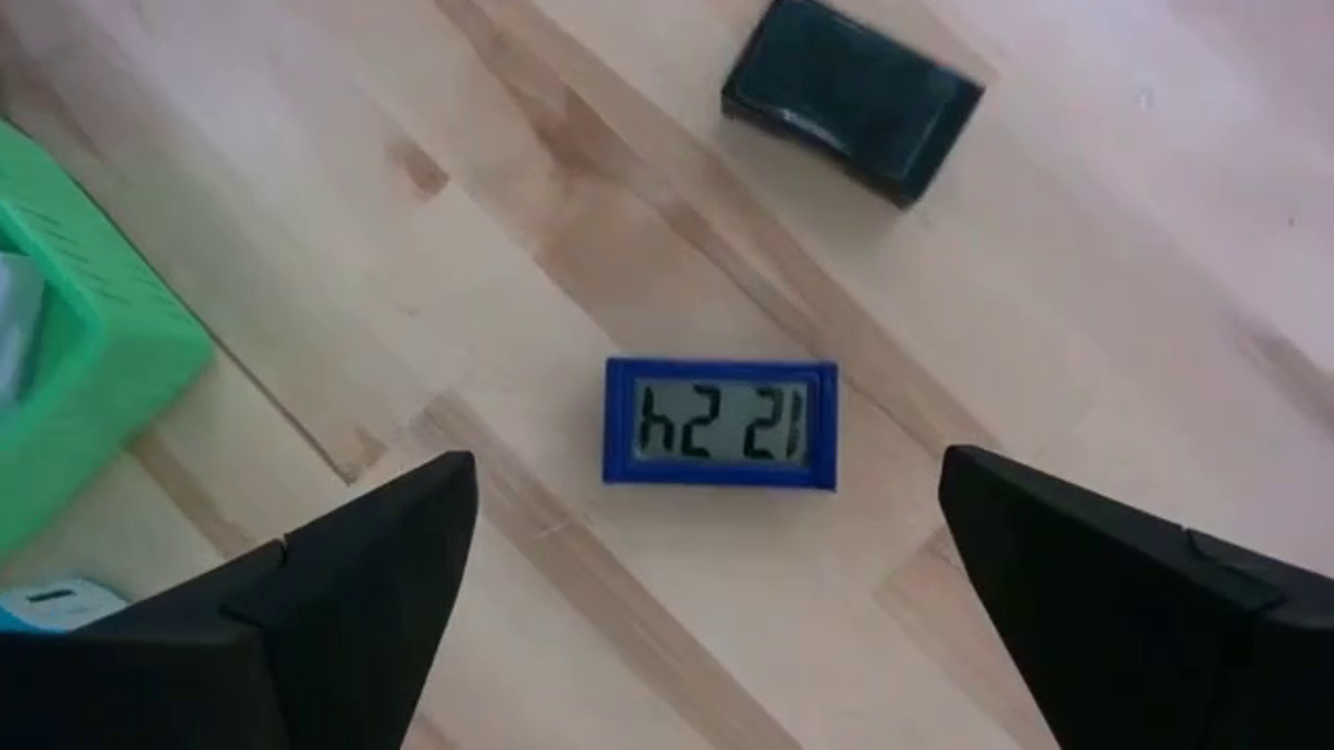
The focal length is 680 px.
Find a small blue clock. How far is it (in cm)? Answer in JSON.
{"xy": [722, 423], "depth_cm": 18.1}
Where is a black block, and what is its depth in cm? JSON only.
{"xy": [853, 94], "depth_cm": 17.7}
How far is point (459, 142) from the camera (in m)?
0.203
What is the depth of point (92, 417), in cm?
17.4
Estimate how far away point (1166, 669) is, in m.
0.068
